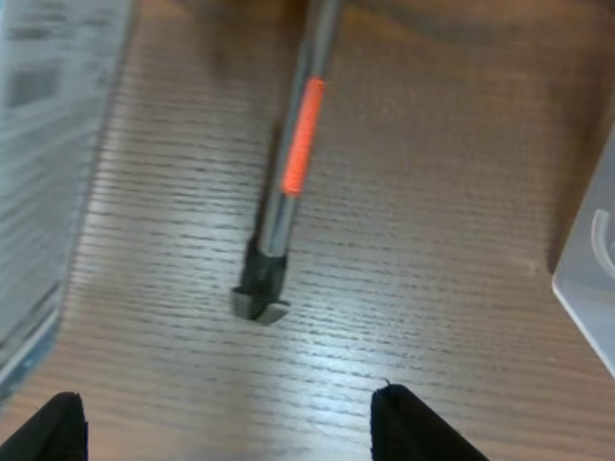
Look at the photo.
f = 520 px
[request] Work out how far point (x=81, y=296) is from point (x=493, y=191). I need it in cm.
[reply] 17
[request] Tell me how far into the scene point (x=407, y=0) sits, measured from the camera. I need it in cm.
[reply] 17
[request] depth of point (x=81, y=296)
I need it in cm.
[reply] 21
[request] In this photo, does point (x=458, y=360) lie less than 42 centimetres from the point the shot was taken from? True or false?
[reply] True.
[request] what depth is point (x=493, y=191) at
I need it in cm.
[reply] 20
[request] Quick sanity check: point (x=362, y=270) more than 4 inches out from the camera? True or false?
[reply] True.
